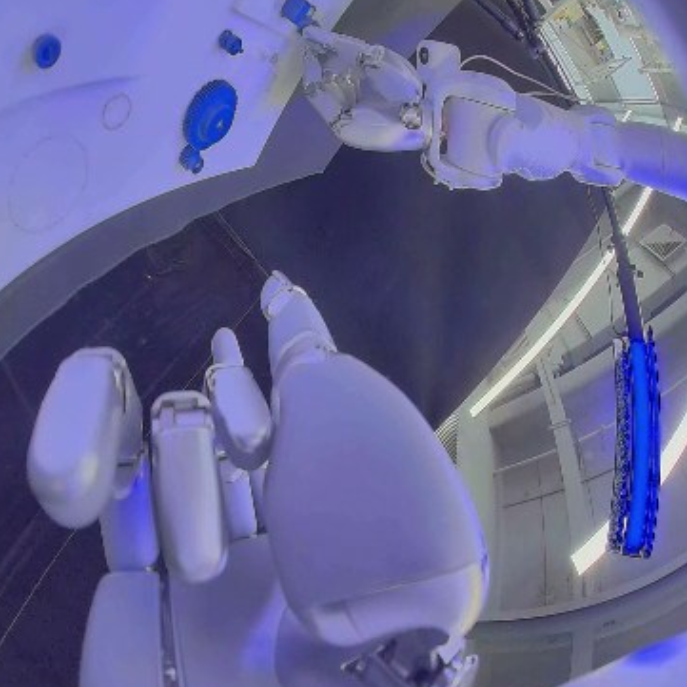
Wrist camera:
pixel (x=526, y=415) distance from viewpoint: 103.8 inches
spatial distance pixel (x=526, y=415) to pixel (x=330, y=299): 112.1 inches
depth reading for pixel (x=107, y=217): 6.5 inches
pixel (x=501, y=438) vs pixel (x=330, y=299) closest: pixel (x=330, y=299)
sensor-to-pixel (x=412, y=343) distance: 46.5 inches
distance camera to pixel (x=164, y=219): 10.2 inches
pixel (x=499, y=219) z-depth: 38.0 inches
